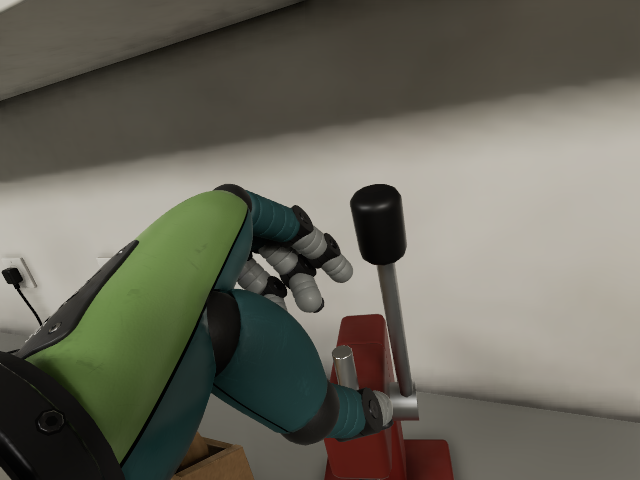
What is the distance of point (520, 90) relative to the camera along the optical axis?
1.330ft

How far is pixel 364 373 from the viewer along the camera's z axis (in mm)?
328

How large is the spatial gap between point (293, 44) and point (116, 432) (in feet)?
1.635

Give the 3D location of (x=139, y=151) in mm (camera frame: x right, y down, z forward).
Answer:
(-311, -153, 647)

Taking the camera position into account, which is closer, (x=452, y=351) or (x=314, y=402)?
(x=314, y=402)

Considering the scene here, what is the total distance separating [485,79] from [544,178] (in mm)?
131

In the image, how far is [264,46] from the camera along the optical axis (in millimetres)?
491

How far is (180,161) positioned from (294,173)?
0.686 ft

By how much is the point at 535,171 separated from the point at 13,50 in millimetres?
594

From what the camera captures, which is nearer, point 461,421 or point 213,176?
point 461,421

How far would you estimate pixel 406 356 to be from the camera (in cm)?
29.0

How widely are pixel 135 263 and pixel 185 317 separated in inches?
0.87

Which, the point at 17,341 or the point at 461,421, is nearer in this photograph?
the point at 461,421

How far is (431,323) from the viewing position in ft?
1.851

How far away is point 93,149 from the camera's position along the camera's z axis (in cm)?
68.7

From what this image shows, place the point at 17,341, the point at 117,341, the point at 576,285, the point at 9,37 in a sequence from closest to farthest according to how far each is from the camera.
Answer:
1. the point at 117,341
2. the point at 9,37
3. the point at 576,285
4. the point at 17,341

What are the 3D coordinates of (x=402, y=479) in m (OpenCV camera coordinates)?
(0.094, 0.274, 0.428)

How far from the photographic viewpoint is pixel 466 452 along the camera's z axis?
497 millimetres

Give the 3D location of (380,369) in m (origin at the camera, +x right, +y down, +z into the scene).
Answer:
(0.054, 0.115, 0.332)

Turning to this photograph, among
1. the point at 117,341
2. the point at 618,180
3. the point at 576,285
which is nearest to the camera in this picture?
the point at 117,341

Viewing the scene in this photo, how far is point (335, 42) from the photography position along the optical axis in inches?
17.97

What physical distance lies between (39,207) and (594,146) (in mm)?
1001

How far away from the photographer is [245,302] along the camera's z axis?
10.0 centimetres
